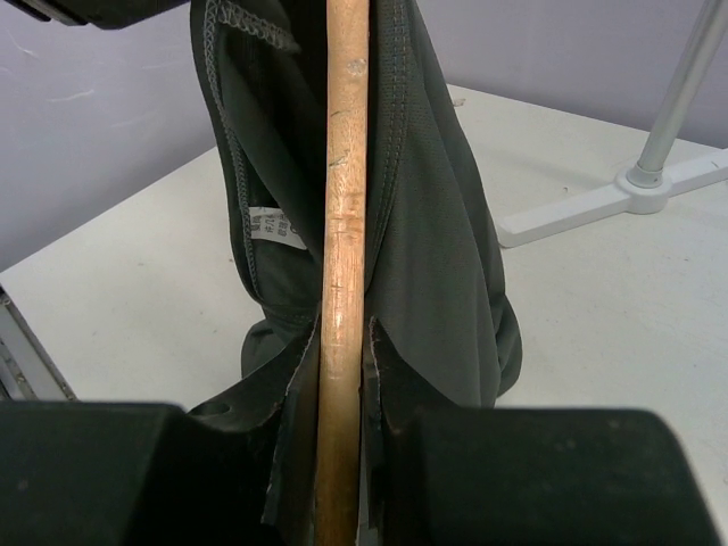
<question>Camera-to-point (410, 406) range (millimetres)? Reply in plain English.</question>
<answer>79 millimeters from the camera.</answer>
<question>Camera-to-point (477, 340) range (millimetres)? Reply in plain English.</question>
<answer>210 millimeters from the camera.</answer>
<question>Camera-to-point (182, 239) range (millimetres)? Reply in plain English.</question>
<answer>571 millimeters from the camera.</answer>
